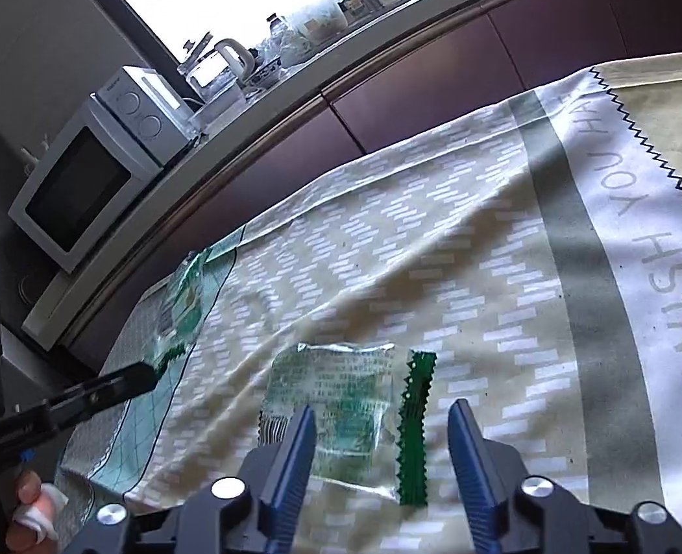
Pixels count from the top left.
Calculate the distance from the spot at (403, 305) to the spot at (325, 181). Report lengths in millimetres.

Best guess: 188 millimetres.

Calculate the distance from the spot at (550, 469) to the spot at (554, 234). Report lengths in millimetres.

Best guess: 107 millimetres.

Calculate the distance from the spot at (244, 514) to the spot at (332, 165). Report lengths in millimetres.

Best guess: 644 millimetres.

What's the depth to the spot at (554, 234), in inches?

About 6.4 inches from the camera.

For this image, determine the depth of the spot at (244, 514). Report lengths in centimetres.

Around 7.2 centimetres.

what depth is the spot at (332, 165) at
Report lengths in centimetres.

Its depth is about 66.9 centimetres.

